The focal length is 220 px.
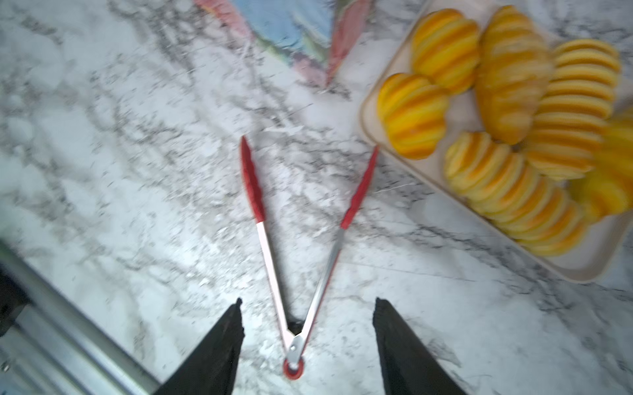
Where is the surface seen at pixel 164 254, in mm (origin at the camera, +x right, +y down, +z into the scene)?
(-174, 70, 268)

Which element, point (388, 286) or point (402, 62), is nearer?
point (388, 286)

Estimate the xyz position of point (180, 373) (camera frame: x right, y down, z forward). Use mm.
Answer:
(-36, 48, 63)

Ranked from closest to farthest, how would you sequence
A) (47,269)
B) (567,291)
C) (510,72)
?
(510,72)
(567,291)
(47,269)

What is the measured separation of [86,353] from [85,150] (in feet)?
0.756

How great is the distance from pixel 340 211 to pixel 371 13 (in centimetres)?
24.0

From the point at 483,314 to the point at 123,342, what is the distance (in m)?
0.415

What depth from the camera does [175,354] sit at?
0.256 meters

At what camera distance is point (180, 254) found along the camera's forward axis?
0.267 metres

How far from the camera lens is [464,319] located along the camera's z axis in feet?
0.809

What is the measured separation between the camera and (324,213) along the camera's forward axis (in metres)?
0.264

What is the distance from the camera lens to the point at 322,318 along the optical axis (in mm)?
253

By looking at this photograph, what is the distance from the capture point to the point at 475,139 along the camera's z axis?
230 mm

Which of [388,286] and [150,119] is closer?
[388,286]

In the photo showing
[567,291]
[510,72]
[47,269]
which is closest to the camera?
[510,72]

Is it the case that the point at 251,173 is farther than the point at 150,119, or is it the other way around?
the point at 150,119

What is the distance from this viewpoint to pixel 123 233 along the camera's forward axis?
0.893 feet

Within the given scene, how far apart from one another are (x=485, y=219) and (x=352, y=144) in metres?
0.166

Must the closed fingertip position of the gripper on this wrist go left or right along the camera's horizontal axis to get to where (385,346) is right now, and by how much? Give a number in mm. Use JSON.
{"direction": "right", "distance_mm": 30}

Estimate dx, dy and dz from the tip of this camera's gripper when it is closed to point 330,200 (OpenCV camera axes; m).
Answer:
(0.025, -0.041, 0.170)

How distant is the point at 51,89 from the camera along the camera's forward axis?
294 mm

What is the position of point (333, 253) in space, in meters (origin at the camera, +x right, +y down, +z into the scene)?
(0.028, 0.065, 0.253)

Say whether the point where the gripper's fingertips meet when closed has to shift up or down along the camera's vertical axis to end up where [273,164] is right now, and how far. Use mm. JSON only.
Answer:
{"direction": "up", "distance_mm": 82}

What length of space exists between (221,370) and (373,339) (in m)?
0.223

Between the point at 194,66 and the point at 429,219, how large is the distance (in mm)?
343

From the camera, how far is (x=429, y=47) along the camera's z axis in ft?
0.783

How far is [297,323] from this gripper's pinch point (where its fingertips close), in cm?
18.2
